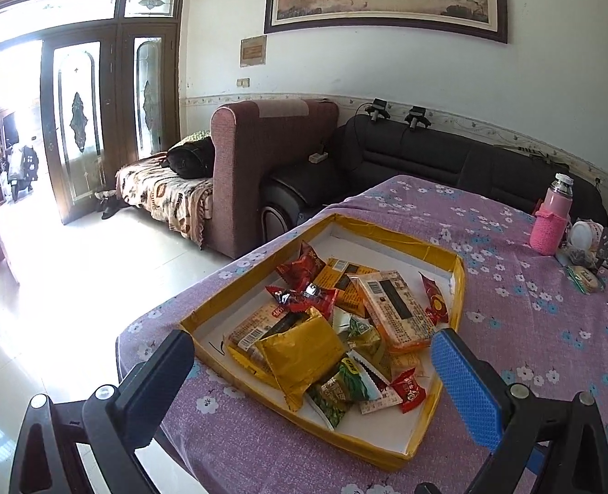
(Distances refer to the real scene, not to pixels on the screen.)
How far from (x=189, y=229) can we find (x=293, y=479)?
176.4 cm

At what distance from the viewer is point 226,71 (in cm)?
235.4

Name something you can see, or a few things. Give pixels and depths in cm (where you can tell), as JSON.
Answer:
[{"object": "yellow tray", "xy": [399, 235], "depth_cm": 42.1}, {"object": "flowered tablecloth", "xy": [554, 315]}]

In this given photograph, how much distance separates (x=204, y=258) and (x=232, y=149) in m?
0.740

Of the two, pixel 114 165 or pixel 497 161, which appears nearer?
pixel 497 161

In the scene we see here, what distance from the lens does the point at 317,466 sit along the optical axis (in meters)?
0.165

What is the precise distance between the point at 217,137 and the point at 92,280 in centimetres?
122.2

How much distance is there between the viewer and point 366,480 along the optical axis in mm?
154

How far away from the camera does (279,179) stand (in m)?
1.484

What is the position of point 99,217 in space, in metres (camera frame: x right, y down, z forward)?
(-1.989, -0.286, 2.207)

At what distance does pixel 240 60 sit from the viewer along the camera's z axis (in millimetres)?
2210

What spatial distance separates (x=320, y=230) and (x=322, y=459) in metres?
0.328

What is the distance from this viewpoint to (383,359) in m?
0.229

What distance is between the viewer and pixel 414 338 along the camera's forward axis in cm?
25.2

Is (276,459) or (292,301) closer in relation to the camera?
(276,459)

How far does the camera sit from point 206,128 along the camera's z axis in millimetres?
2819

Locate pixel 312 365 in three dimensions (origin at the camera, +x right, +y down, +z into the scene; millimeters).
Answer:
(7, 98, 219)

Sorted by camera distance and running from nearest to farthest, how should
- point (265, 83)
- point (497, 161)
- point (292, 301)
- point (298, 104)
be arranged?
point (292, 301) → point (497, 161) → point (298, 104) → point (265, 83)
